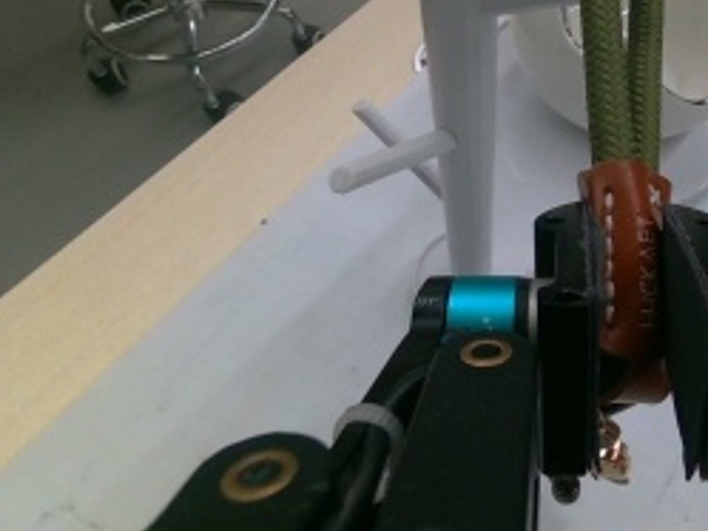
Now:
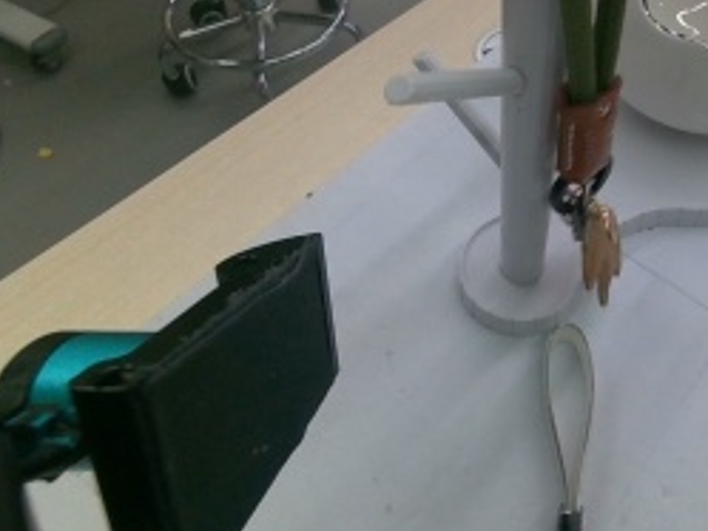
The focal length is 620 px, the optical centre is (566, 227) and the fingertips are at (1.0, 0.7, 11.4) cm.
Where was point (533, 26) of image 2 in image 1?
[458, 99]
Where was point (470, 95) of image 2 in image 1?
[409, 163]
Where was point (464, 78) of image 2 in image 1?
[401, 153]
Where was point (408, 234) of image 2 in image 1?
[362, 253]
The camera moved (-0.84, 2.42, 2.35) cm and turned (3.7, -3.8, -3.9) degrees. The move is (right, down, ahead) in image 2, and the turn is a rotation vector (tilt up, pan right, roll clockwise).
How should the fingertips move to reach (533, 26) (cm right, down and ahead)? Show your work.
Match in image 1: (458, 99)
Lens distortion: small
With the camera's turn undone = (458, 99) rotated by (-3.7, 3.8, 3.9) degrees = (508, 136)
Shift in y = 136 − 26 = 110 px
Pixels from centre = 136 − 227 = -91 px
Depth = (focal length × move down − pixels from centre × move ahead) ÷ shift = (620 × 2.42 − (-91) × 2.35) ÷ 110 = (1500.4 − (-213.85)) ÷ 110 = 1714.25 ÷ 110 = 15.6 cm
Right of the camera = (x − centre x) × depth ÷ focal length = (533 − 566) × 15.6 ÷ 620 = -0.8 cm
Down from the camera = (y − centre y) × depth ÷ focal length = (26 − 227) × 15.6 ÷ 620 = -5.1 cm
From the fingertips = (right, down, depth) − fingertips = (-0.8, -5.1, 15.6) − (1.0, 0.7, 11.4) = (-1.8, -5.8, 4.2) cm
Between the fingers? no
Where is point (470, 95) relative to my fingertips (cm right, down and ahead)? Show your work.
Match in image 1: (409, 163)
Lens distortion: small
With the camera's turn undone = (409, 163) rotated by (-3.7, 3.8, 3.9) degrees = (456, 195)
Shift in y = 195 − 95 = 100 px
Pixels from centre = 195 − 227 = -32 px
Depth = (focal length × move down − pixels from centre × move ahead) ÷ shift = (620 × 2.42 − (-32) × 2.35) ÷ 100 = (1500.4 − (-75.2)) ÷ 100 = 1575.6 ÷ 100 = 15.8 cm
Right of the camera = (x − centre x) × depth ÷ focal length = (470 − 566) × 15.8 ÷ 620 = -2.4 cm
Down from the camera = (y − centre y) × depth ÷ focal length = (95 − 227) × 15.8 ÷ 620 = -3.4 cm
From the fingertips = (right, down, depth) − fingertips = (-2.4, -3.4, 15.8) − (1.0, 0.7, 11.4) = (-3.4, -4.1, 4.4) cm
Between the fingers? no
